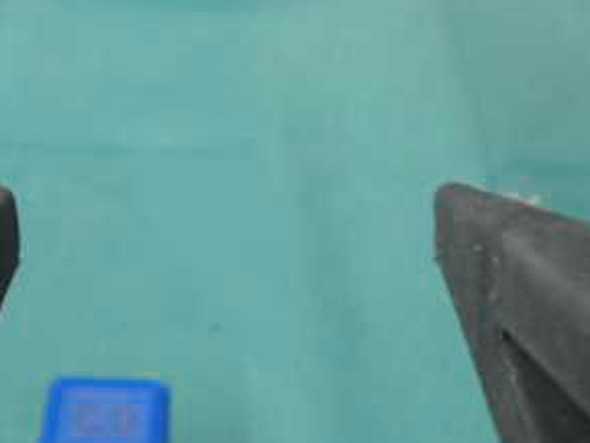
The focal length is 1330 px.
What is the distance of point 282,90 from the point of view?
611 millimetres

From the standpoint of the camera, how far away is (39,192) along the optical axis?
1.783 ft

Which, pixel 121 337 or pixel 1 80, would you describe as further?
pixel 1 80

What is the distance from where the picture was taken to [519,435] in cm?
13.2

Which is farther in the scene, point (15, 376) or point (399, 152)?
point (399, 152)

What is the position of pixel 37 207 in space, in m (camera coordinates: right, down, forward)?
(-0.104, -0.006, 0.537)

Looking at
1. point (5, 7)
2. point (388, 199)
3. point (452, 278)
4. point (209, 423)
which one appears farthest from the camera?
point (5, 7)

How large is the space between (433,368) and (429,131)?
0.141 metres

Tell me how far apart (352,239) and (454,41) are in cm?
15.7

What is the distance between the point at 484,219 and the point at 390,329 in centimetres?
37.3

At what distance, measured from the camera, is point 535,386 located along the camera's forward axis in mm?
132

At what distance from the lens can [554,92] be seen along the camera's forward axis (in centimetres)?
63.1

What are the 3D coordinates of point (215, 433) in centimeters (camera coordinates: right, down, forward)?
(-2.8, 7.3, 46.3)

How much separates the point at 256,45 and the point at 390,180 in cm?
10.9

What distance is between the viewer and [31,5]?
25.29 inches

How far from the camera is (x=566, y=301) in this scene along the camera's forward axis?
0.114 meters

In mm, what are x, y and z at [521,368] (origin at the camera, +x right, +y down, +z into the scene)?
(22, 15, 134)

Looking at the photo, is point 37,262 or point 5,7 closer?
point 37,262

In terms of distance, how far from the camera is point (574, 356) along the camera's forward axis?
0.112 m

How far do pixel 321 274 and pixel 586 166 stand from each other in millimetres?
143

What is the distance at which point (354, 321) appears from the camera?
51.0 cm

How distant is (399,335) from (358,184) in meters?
0.087

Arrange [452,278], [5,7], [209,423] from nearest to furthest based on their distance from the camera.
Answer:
[452,278] < [209,423] < [5,7]
